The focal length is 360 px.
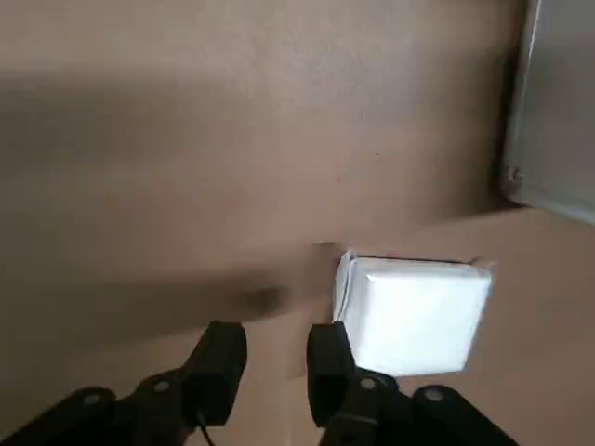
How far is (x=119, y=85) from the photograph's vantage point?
152 millimetres

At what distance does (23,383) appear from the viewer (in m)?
0.184

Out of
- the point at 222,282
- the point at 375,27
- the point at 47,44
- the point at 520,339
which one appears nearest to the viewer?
the point at 47,44

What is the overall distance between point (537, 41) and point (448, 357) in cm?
19.1

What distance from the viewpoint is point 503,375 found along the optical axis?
0.980 feet

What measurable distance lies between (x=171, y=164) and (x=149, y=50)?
49mm

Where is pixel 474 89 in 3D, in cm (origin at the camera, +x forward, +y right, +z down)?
(20.0, 9.8, -7.7)

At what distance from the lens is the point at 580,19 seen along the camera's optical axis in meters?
0.162

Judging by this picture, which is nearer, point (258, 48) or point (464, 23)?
point (258, 48)

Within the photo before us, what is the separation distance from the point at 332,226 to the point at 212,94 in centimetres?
9.3

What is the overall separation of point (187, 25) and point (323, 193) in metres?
0.101

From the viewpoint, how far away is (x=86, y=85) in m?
0.149

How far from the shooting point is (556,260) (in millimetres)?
269

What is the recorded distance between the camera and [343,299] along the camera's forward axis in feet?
0.709

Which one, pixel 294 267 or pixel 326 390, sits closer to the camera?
pixel 326 390

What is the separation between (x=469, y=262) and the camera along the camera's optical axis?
24.4 centimetres

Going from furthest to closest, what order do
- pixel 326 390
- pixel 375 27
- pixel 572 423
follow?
pixel 572 423, pixel 375 27, pixel 326 390

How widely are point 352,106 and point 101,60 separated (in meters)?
0.115

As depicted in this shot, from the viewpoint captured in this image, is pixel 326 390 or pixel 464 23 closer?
pixel 326 390

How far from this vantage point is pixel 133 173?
165 millimetres

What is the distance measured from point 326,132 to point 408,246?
3.57 inches

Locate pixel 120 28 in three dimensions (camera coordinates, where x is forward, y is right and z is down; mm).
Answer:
(145, -73, -81)

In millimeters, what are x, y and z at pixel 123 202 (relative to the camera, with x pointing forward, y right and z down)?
(168, -83, -12)
